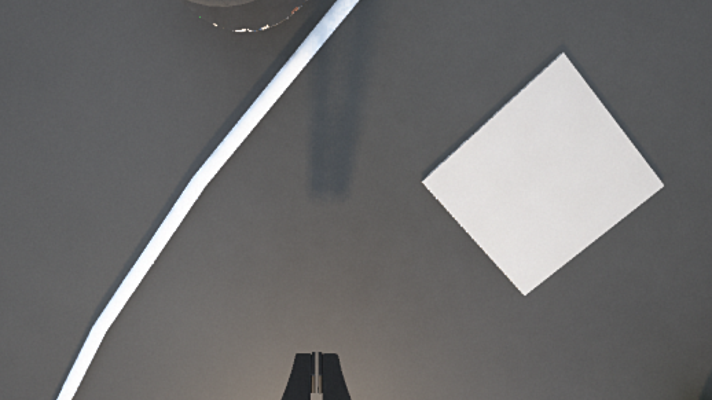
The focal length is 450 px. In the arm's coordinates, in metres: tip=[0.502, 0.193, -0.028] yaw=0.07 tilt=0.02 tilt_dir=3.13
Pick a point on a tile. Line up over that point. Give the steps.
Tile: at (543, 176)
Where the gripper would land: (318, 319)
Gap right in the image ≈ 0.080 m
Gap up in the image ≈ 0.059 m
Image right, in the arm's axes = (cos(yaw), sin(yaw)) = (cos(0.07), sin(0.07)) = (0.998, 0.070)
Image up, in the arm's axes = (-sin(yaw), cos(yaw)) = (-0.070, 0.998)
Move = gap right × image right + gap up × image up = 0.080 × (0.998, 0.070) + 0.059 × (-0.070, 0.998) = (0.076, 0.064) m
Goal = tip + move = (0.502, 0.193) + (0.076, 0.064) = (0.578, 0.257) m
Distance to move = √(0.076² + 0.064²) = 0.099 m
Lined up already (within 0.02 m)? 0.099 ≥ 0.02, so no
